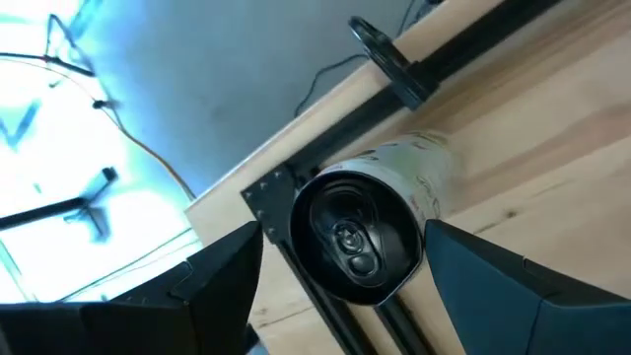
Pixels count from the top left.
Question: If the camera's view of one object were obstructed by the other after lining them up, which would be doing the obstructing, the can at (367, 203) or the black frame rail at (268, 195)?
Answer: the can

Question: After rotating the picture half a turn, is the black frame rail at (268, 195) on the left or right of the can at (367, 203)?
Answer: right

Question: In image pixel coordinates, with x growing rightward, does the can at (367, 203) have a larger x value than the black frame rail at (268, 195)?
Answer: yes

